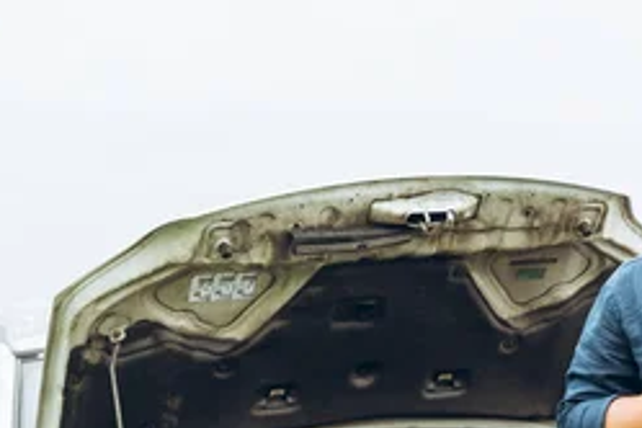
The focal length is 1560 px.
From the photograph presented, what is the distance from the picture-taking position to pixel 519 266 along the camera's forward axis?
4.67 metres

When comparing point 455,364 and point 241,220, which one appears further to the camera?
point 455,364

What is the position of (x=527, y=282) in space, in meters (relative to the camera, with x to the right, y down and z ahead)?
(0.63, 0.21, 4.75)

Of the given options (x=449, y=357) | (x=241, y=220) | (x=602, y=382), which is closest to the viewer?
(x=602, y=382)

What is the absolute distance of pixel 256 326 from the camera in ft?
15.2

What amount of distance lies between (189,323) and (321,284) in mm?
398

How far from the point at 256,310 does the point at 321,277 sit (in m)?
0.22

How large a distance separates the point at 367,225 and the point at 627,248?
32.0 inches

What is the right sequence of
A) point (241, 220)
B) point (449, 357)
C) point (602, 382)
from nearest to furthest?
point (602, 382) < point (241, 220) < point (449, 357)

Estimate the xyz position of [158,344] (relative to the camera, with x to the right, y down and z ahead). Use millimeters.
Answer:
(-468, 377, 4543)

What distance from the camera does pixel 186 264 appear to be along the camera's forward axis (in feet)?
13.6

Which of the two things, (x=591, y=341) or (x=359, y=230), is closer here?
(x=591, y=341)

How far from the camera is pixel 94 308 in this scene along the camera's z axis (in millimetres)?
4145

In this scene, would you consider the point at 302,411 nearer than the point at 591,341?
No

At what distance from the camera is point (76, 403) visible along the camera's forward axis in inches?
178

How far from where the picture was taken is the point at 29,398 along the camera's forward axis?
470 cm

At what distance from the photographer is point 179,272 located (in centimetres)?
418

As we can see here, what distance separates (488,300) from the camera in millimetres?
4794

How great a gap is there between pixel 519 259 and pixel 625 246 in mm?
325

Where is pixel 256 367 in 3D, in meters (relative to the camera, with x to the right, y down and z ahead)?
(-0.20, 0.47, 4.84)

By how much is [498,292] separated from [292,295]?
0.68m

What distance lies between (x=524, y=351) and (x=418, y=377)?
36cm

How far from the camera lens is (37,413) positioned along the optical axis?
4.25 meters
